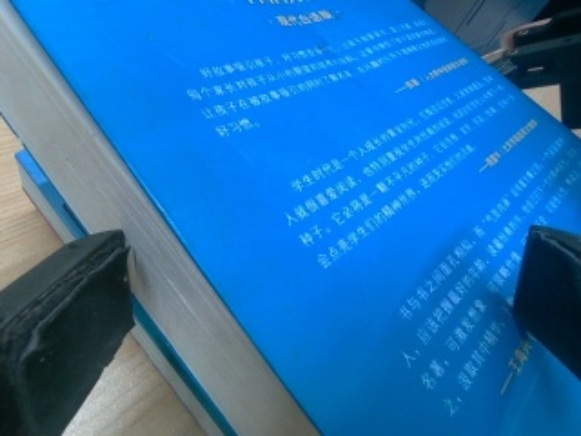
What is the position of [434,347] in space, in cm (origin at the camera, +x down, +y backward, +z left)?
(2.8, -8.6, -3.1)

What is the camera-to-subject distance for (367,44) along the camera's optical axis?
14.0cm

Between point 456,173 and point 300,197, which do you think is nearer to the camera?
point 300,197

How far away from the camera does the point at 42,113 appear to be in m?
0.089

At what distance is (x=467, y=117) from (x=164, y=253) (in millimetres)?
112

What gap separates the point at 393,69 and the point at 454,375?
0.330ft

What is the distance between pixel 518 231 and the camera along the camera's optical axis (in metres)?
0.107

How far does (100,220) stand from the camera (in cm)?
9.2

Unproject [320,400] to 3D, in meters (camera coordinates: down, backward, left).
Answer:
(0.029, -0.062, -0.005)

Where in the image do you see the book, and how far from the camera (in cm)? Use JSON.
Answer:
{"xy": [331, 182], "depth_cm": 9.9}

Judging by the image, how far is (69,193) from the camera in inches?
3.94

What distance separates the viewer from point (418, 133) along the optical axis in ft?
0.407

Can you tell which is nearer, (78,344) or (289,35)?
(78,344)

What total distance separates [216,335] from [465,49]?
16.2cm

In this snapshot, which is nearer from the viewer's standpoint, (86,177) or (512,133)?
(86,177)

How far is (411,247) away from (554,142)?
0.321ft

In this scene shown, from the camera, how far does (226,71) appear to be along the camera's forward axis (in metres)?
0.092

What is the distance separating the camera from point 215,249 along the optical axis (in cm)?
6.8
